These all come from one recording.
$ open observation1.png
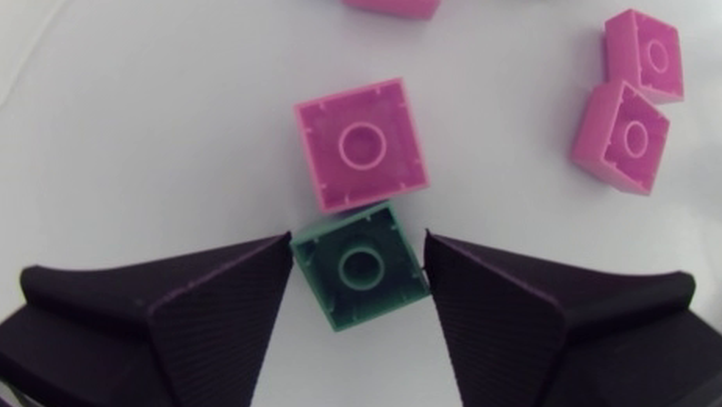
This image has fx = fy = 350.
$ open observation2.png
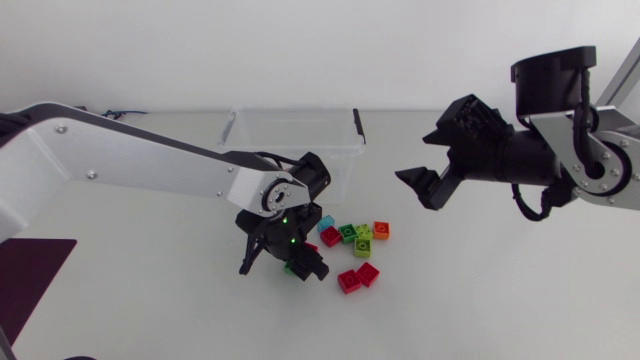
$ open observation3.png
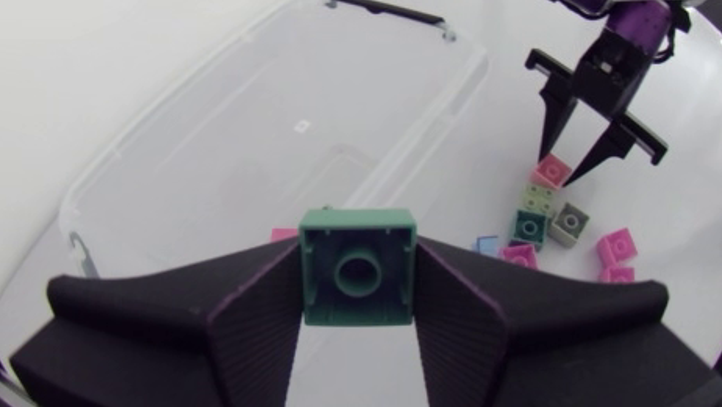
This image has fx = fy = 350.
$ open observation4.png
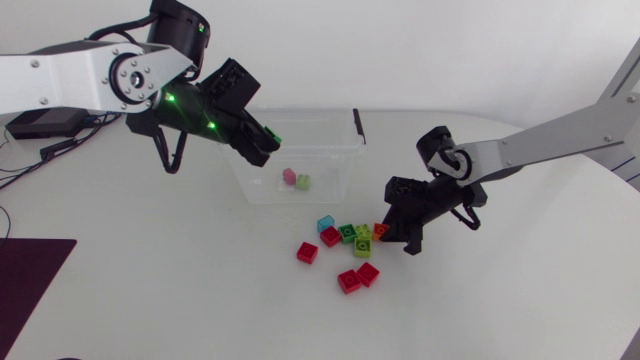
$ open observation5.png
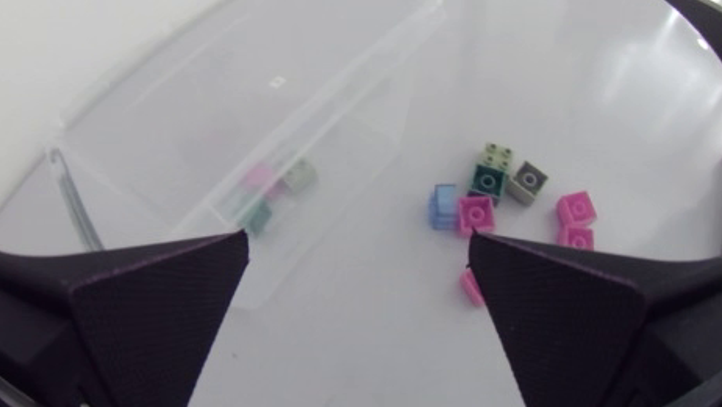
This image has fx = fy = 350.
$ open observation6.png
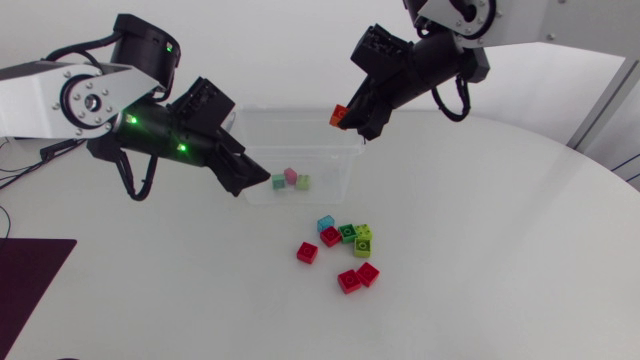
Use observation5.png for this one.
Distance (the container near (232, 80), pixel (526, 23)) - 44.2cm.
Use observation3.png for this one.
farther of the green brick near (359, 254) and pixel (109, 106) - Pixel (109, 106).
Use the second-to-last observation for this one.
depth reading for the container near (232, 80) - 31.5cm.
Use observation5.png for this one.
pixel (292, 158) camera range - 17.2cm.
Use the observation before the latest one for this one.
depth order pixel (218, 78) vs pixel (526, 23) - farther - Pixel (526, 23).
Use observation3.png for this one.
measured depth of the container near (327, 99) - 35.5cm.
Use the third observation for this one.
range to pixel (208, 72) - 24.6cm.
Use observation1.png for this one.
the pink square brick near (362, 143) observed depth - 10.1cm.
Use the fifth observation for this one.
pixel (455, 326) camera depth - 28.3cm.
